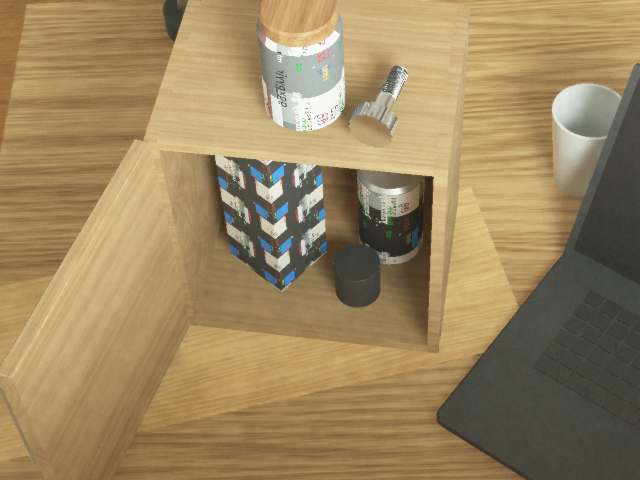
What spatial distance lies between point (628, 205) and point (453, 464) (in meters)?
0.309

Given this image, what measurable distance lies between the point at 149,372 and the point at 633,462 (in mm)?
460

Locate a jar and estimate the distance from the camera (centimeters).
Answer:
(301, 62), 103.6 centimeters

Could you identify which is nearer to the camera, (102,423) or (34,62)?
(102,423)

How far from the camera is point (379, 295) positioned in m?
1.333

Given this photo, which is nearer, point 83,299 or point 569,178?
point 83,299

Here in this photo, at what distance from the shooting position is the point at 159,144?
1.112m

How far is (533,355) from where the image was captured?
4.215ft

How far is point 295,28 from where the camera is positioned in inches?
40.17

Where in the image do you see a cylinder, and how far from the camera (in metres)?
(357,275), 1.292 metres

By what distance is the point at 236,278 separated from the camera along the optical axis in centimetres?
135.4

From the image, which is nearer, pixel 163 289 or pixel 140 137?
pixel 163 289

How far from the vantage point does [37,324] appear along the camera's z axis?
100.1 cm

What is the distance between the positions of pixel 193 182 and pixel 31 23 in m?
0.479

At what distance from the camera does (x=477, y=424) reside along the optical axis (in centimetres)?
124.2

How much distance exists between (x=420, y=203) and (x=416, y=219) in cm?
2.0

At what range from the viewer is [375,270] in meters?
1.295

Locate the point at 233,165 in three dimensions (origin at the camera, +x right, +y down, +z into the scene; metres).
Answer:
(-0.081, -0.070, 1.230)

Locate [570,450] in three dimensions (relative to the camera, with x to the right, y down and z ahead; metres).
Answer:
(0.233, 0.195, 1.221)
